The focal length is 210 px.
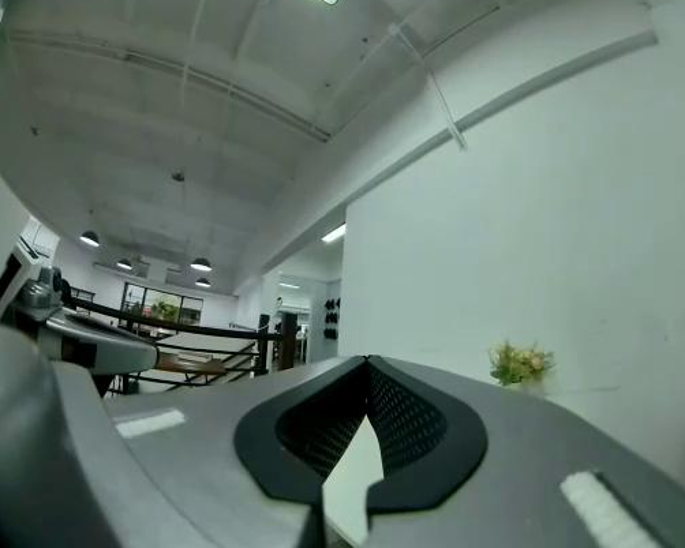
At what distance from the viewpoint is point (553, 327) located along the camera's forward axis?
0.437 m

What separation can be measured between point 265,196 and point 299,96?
91.03 inches

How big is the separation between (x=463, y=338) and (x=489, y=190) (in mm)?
623

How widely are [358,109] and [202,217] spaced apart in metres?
4.505

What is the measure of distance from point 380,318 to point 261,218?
4.264m

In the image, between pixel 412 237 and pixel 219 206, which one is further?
pixel 219 206

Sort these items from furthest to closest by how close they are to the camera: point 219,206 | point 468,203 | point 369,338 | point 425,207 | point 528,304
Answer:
point 219,206, point 369,338, point 425,207, point 468,203, point 528,304

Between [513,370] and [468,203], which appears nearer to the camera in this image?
[513,370]

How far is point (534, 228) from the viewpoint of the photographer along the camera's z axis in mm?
524

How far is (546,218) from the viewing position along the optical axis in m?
0.486

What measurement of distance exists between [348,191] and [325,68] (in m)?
1.339

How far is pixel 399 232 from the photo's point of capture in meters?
1.096

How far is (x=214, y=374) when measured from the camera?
134.3 centimetres

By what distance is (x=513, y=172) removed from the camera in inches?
23.33

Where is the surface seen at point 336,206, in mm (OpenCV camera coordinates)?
(-60, -578, 1712)

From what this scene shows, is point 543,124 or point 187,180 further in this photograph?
point 187,180

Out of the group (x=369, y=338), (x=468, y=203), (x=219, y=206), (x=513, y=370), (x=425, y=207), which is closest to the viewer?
(x=513, y=370)

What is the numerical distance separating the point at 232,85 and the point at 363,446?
9.847ft

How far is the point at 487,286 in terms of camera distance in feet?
2.126

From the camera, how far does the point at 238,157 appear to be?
9.326 ft

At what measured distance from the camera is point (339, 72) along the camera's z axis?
58.13 inches

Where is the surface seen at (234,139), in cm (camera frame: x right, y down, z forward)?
(-164.7, -191.6, 253.2)

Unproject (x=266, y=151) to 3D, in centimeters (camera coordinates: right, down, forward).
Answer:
(-119.5, -182.0, 277.4)
